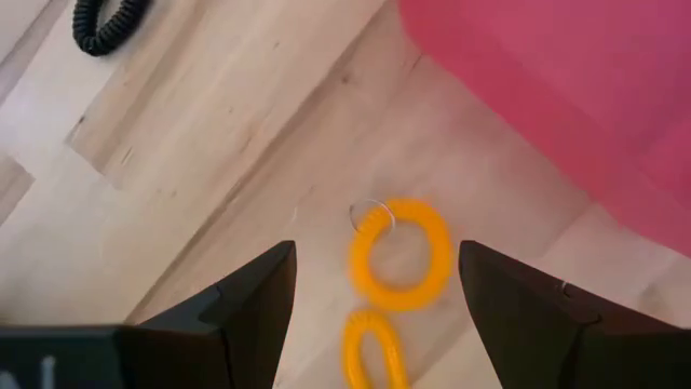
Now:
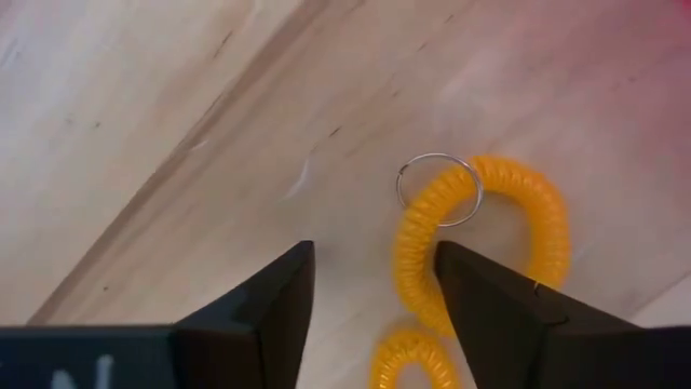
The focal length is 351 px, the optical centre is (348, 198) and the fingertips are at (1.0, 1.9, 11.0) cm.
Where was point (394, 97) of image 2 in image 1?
[344, 167]
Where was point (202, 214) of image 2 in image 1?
[235, 242]
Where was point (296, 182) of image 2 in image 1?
[290, 219]
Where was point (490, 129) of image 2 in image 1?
[400, 183]
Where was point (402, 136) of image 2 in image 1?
[349, 190]
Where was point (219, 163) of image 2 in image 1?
[245, 211]
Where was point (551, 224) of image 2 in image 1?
[439, 237]
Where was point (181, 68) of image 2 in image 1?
[223, 159]
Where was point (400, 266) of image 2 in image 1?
[354, 267]
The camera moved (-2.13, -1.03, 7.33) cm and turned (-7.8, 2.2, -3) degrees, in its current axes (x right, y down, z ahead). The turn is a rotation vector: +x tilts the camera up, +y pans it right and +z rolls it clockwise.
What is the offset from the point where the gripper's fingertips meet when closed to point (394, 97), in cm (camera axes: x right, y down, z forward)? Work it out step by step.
Match in image 1: (344, 167)
Lens distortion: small
With the camera's turn undone = (344, 167) rotated by (7.8, -2.2, 3) degrees = (333, 117)
Disparity in x = 333 − 394 = -61 px
Pixels from centre = 333 − 348 = -15 px
Depth = (focal length × move right − pixels from centre × move ahead) ÷ disparity = (351 × (-2.13) − (-15) × 7.33) ÷ (-61) = (-747.63 − (-109.95)) ÷ (-61) = -637.68 ÷ (-61) = 10.5 cm
Right of the camera = (x − centre x) × depth ÷ focal length = (394 − 348) × 10.5 ÷ 351 = 1.4 cm
Down from the camera = (y − centre y) × depth ÷ focal length = (97 − 198) × 10.5 ÷ 351 = -3.0 cm
From the fingertips = (right, down, depth) − fingertips = (1.4, -3.0, 10.5) − (1.0, 1.9, 11.0) = (0.4, -4.9, -0.5) cm
Is that point where the fingertips would close? no
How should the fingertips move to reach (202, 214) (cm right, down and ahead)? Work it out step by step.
Match in image 1: (235, 242)
Lens distortion: small
With the camera's turn undone = (235, 242) rotated by (7.8, -2.2, 3) degrees = (220, 188)
Disparity in y = 188 − 214 = -26 px
Pixels from centre = 188 − 198 = -10 px
Depth = (focal length × move down − pixels from centre × move ahead) ÷ disparity = (351 × (-1.03) − (-10) × 7.33) ÷ (-26) = (-361.53 − (-73.3)) ÷ (-26) = -288.23 ÷ (-26) = 11.1 cm
Right of the camera = (x − centre x) × depth ÷ focal length = (202 − 348) × 11.1 ÷ 351 = -4.6 cm
Down from the camera = (y − centre y) × depth ÷ focal length = (214 − 198) × 11.1 ÷ 351 = 0.5 cm
From the fingertips = (right, down, depth) − fingertips = (-4.6, 0.5, 11.1) − (1.0, 1.9, 11.0) = (-5.6, -1.4, 0.1) cm
Is that point where the fingertips would close? no
